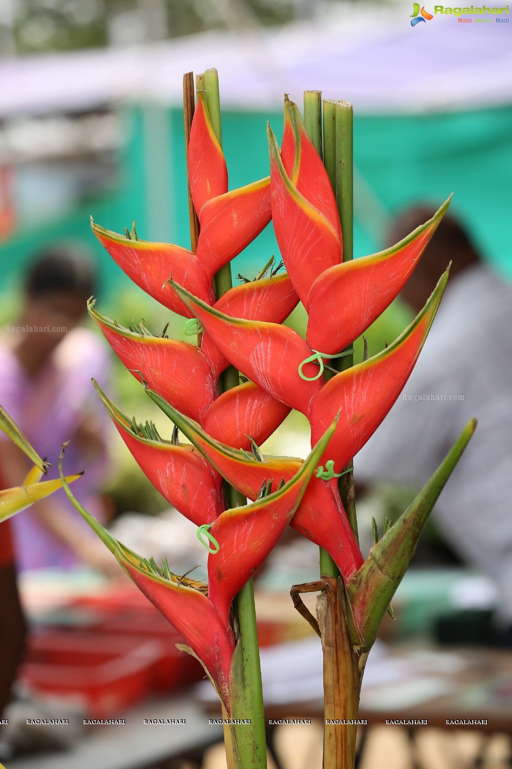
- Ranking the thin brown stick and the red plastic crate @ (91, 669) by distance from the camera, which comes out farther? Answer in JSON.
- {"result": "red plastic crate"}
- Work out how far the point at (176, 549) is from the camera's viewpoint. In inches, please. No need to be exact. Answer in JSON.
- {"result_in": 131}
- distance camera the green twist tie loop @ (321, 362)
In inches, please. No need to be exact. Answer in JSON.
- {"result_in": 34}
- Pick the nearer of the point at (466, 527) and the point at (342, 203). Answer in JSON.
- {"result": "point at (342, 203)"}
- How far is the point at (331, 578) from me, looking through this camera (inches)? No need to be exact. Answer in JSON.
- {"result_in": 35}
